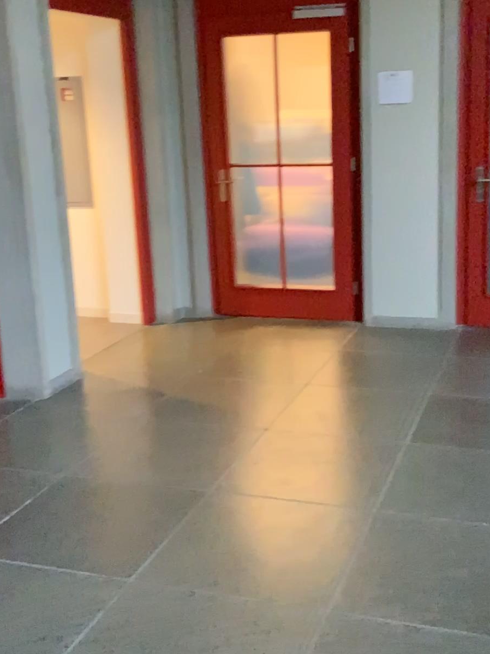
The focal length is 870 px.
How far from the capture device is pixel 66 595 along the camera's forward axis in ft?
9.52

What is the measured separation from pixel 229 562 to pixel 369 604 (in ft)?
1.74

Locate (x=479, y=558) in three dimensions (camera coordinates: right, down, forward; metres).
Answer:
(0.80, 0.79, 2.96)

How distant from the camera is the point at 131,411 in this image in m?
4.49

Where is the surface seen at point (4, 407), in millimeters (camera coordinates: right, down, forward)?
(-1257, 416, 4680)

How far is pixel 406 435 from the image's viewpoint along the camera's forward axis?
4.02m

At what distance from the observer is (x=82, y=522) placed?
11.1 ft

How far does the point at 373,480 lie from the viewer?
359cm

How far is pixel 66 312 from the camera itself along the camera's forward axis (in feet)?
16.2

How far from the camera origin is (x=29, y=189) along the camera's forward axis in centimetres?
457

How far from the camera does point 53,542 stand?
325cm

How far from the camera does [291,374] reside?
194 inches

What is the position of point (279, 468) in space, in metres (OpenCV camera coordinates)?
(0.15, 0.60, 3.74)
